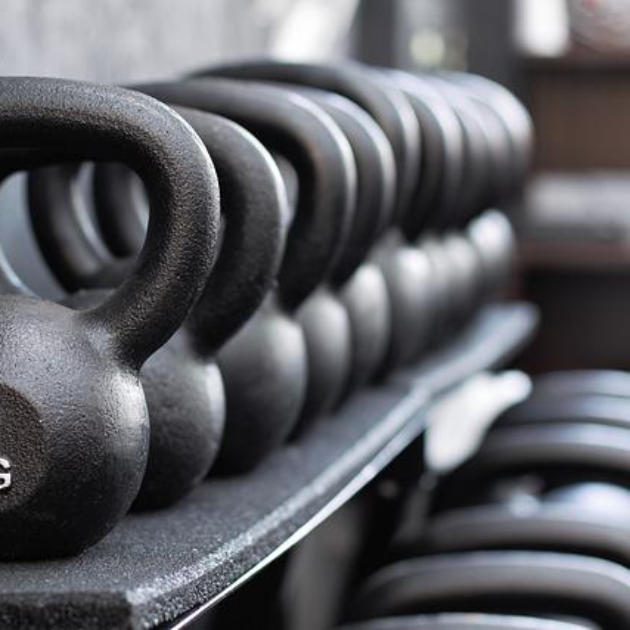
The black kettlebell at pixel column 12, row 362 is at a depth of 1067 millimeters.
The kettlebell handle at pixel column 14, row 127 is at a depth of 1098 millimeters.
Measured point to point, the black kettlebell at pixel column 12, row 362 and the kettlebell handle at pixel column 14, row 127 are 108 millimeters apart.
